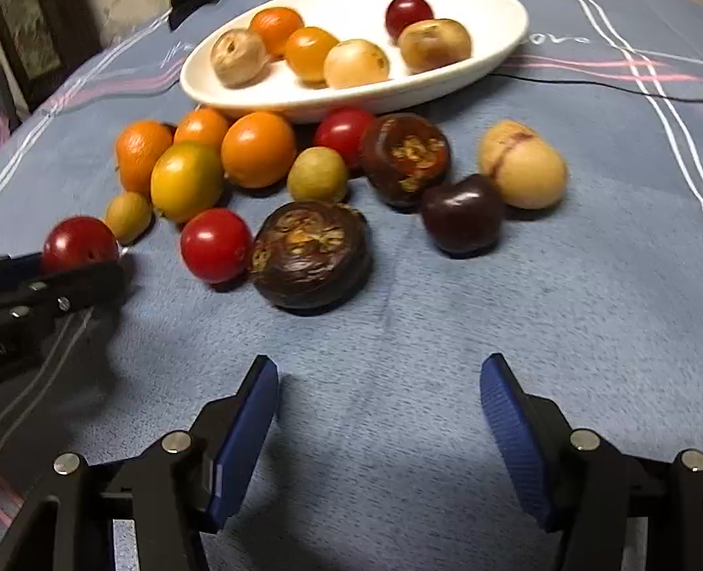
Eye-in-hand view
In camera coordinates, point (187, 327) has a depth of 15.5 centimeters.
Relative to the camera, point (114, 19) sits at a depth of 116.3 centimeters.
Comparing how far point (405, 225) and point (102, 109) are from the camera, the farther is point (102, 109).
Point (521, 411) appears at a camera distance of 8.5 centimeters.
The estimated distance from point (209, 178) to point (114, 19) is 170.0 centimeters.
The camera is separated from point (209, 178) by 17.6 centimeters.
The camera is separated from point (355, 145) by 17.5 centimeters.
